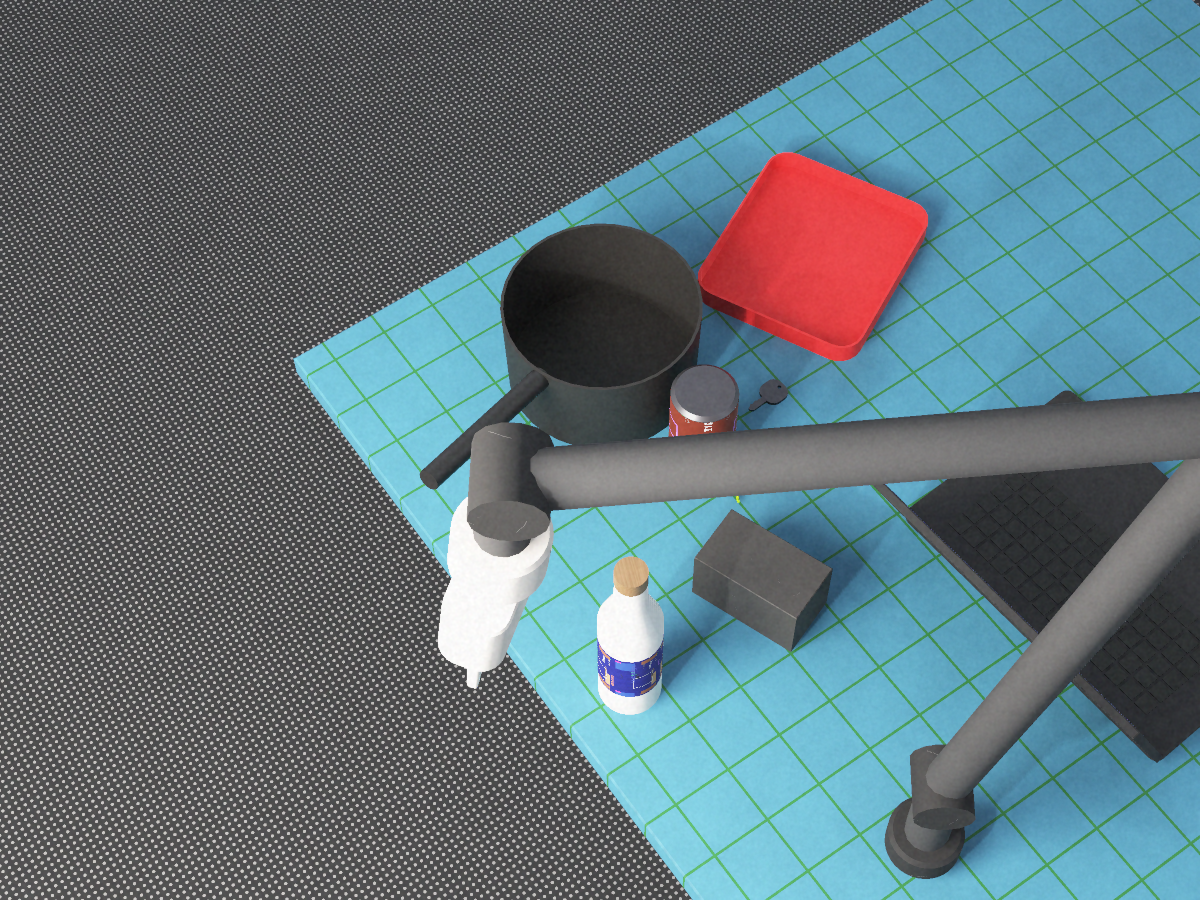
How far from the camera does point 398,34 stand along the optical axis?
3445mm

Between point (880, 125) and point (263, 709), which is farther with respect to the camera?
point (263, 709)

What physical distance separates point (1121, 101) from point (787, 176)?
1.291ft

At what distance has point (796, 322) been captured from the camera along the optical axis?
218.3 cm

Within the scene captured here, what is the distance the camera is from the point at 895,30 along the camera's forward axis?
239.4cm

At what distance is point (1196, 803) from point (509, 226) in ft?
5.382

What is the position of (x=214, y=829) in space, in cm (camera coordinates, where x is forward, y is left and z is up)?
(273.7, 50.5, -49.8)

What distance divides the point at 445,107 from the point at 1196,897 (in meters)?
1.941

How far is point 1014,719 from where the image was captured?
1.603 m

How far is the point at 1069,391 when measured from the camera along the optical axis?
2.126 m

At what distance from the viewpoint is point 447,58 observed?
3418mm

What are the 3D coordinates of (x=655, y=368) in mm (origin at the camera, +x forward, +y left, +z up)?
(2153, -57, 84)

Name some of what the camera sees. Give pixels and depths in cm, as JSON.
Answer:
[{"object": "pot", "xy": [591, 337], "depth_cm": 217.3}, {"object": "tray", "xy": [812, 256], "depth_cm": 222.6}]

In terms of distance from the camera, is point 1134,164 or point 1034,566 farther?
point 1134,164

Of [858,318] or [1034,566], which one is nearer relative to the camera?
[1034,566]

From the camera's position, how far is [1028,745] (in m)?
1.940

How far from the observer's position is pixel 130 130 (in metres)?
3.344

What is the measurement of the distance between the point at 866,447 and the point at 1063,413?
120mm
